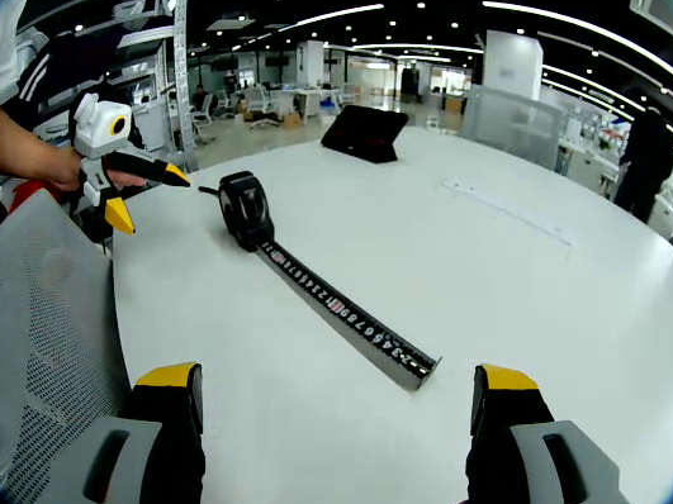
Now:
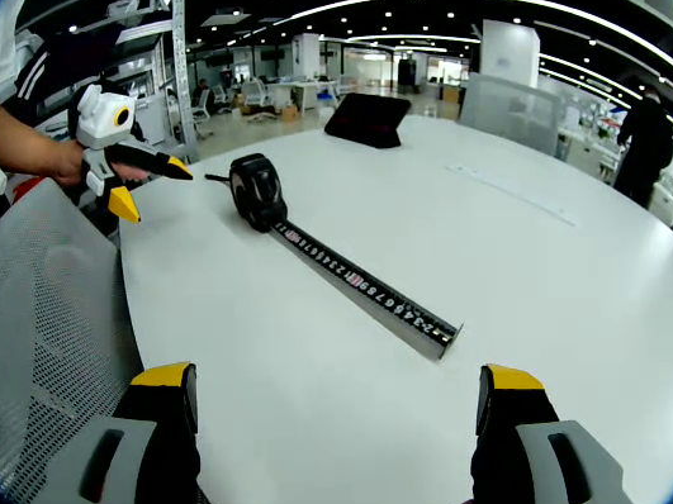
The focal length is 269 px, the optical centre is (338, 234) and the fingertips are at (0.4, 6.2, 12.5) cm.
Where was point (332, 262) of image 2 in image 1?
[315, 287]
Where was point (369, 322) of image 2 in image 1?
[348, 349]
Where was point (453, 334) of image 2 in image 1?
[431, 367]
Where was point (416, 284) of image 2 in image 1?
[397, 311]
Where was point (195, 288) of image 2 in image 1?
[182, 305]
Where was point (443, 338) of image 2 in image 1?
[421, 370]
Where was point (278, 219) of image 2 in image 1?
[264, 239]
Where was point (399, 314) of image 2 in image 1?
[378, 344]
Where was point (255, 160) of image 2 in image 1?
[243, 178]
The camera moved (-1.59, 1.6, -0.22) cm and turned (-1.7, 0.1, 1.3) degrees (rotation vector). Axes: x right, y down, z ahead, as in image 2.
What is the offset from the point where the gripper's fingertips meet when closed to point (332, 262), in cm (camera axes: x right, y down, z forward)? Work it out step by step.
Match in image 1: (315, 287)
Lens distortion: small
Corrected for the turn = (315, 287) rotated by (1.7, -0.1, -1.3) degrees = (316, 279)
Parallax in y = 279 - 262 = 17 px
Pixels from centre = 279 - 234 = 45 px
Depth = (focal length × move down - pixels from centre × move ahead) / parallax = (269 × 1.6 - 45 × (-0.22)) / 17 = (430.4 - (-9.9)) / 17 = 440.3 / 17 = 25.9 cm
Right of the camera = (x - centre x) × depth / focal length = (332 - 338) × 25.9 / 269 = -0.6 cm
Down from the camera = (y - centre y) × depth / focal length = (262 - 234) × 25.9 / 269 = 2.7 cm
Offset = (right, down, depth) - fingertips = (-0.6, 2.7, 25.9) - (0.4, 6.2, 12.5) = (-1.0, -3.5, 13.4) cm
Would the fingertips close on that exact spot? no
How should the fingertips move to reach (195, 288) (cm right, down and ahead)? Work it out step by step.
Match in image 1: (182, 305)
Lens distortion: too large to triangulate
Depth ≈ 23.9 cm
Right of the camera ≈ -14.3 cm
Down from the camera ≈ 5.4 cm
Offset = (right, down, depth) - fingertips = (-14.3, 5.4, 23.9) - (0.4, 6.2, 12.5) = (-14.7, -0.8, 11.4) cm
Would the fingertips close on that exact spot? no
